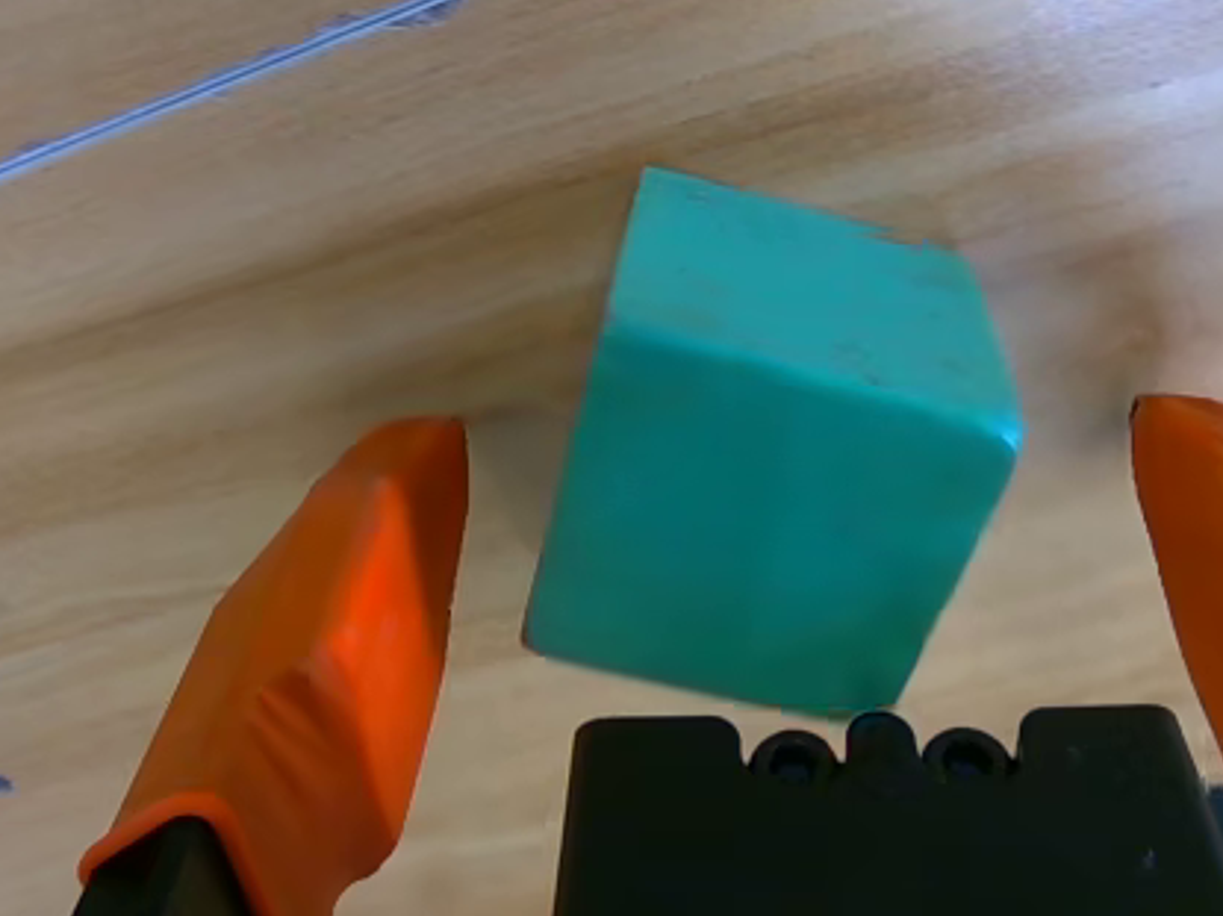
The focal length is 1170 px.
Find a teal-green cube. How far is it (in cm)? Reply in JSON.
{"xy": [779, 440], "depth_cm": 10.5}
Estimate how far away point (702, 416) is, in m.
0.104
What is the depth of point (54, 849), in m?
0.200
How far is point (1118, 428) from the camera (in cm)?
15.2
